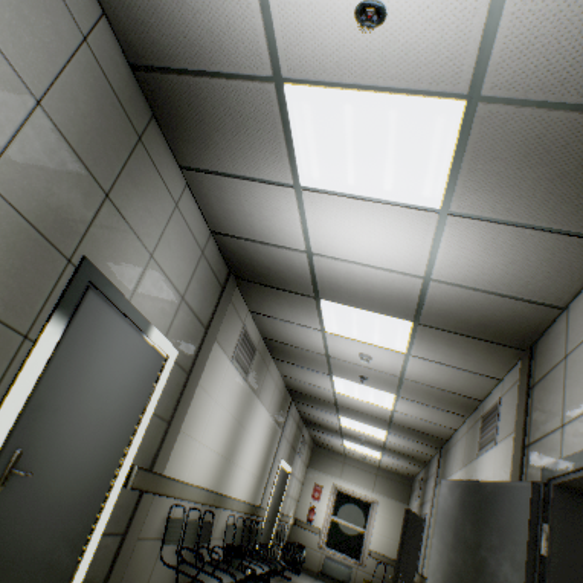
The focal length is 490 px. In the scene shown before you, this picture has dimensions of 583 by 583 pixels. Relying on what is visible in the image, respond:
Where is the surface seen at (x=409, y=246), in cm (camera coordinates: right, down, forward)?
(87, -37, 381)

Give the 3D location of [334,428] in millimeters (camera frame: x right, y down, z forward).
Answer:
(934, 3121, 12311)

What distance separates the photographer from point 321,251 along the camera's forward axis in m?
4.31

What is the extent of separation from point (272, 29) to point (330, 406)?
8717mm

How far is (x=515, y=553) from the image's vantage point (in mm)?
3686

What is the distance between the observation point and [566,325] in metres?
3.92

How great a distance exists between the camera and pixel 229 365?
20.5 ft

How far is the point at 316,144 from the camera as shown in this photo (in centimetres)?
301

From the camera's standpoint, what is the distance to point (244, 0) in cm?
218

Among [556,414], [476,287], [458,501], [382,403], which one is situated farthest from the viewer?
[382,403]

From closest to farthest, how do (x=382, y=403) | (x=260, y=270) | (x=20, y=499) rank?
1. (x=20, y=499)
2. (x=260, y=270)
3. (x=382, y=403)

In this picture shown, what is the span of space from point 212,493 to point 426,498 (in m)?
6.06

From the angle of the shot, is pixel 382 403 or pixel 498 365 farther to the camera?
pixel 382 403

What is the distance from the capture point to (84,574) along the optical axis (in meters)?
3.93

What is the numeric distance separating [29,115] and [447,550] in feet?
15.0

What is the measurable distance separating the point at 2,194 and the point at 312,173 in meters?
1.94

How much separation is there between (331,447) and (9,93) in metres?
14.9

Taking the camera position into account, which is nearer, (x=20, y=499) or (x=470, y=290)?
(x=20, y=499)

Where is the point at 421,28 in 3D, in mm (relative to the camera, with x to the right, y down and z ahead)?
(571, -1171, 2096)

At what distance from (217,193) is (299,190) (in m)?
0.77

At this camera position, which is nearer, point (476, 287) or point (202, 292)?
point (476, 287)

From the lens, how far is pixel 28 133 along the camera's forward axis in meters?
2.22

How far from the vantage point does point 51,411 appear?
2.99 metres
